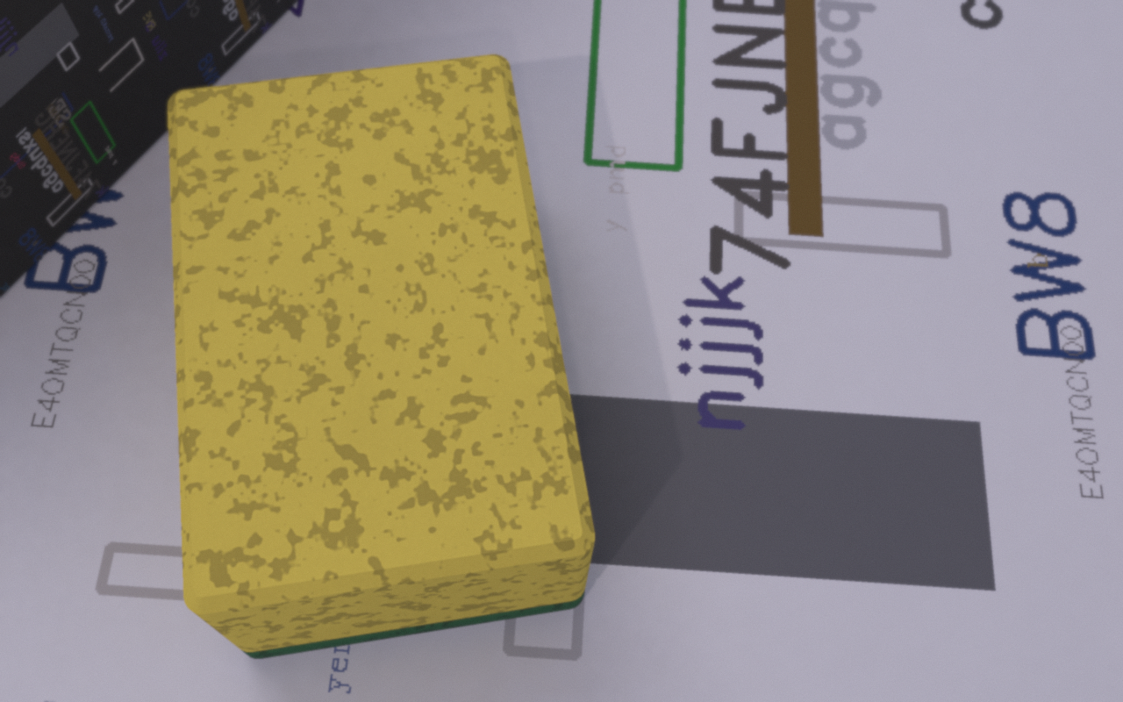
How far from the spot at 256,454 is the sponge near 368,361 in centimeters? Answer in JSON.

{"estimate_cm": 2.2}

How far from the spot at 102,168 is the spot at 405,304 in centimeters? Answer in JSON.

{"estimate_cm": 8.8}

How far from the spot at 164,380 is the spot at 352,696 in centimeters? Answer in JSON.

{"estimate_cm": 7.1}

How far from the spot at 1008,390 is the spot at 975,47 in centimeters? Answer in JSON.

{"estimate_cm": 8.4}

